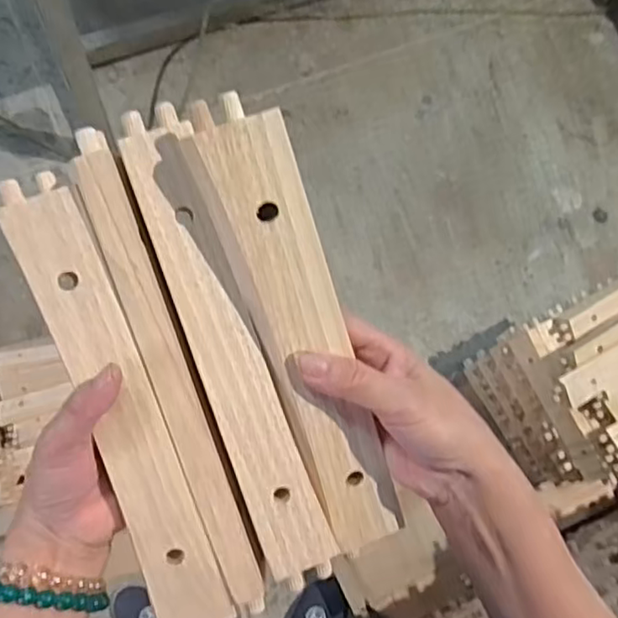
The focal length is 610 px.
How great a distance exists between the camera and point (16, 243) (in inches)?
12.24

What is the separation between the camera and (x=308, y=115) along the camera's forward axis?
1479 mm

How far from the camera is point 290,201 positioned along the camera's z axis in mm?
302

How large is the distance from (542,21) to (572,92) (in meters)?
0.214

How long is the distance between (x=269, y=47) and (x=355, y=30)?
0.232 m

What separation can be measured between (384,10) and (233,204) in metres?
1.496

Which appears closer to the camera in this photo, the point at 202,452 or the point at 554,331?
the point at 202,452

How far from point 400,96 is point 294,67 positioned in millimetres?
273

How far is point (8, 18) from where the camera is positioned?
150.6cm

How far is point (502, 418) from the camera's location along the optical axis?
1.123 metres

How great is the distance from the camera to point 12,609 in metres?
0.318

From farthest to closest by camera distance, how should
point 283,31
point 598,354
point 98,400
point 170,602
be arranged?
point 283,31 > point 598,354 > point 170,602 > point 98,400

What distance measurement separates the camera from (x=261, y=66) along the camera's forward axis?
1513 mm

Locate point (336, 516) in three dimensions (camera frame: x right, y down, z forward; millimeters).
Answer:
(16, 120, 353)

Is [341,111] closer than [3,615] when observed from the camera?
No

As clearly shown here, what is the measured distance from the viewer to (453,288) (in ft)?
4.465

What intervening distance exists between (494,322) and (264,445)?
3.548ft

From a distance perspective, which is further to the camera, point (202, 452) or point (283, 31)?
point (283, 31)

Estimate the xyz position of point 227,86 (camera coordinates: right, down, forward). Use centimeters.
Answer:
(-19.9, -53.9, 148.2)

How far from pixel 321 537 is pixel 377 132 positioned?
50.11 inches

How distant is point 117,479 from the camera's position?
0.329 m

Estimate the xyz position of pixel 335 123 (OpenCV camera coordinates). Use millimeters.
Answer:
(64, -451, 1479)

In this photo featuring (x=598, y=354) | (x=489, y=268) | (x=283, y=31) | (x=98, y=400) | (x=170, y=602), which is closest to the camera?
(x=98, y=400)
